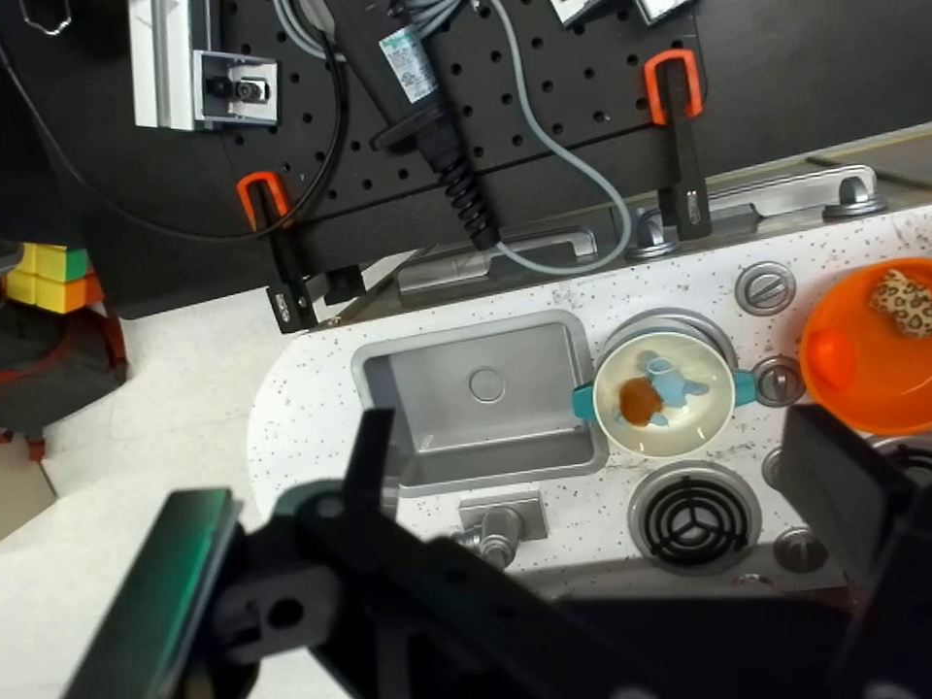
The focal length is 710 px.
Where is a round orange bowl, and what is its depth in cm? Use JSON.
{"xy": [910, 398], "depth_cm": 64.0}
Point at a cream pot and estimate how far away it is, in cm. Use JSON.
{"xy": [682, 433], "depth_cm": 68.0}
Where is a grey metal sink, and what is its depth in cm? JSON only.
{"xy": [453, 379], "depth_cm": 83.6}
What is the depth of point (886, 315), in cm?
62.4
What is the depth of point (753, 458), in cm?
72.2
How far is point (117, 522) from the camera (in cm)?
174.1
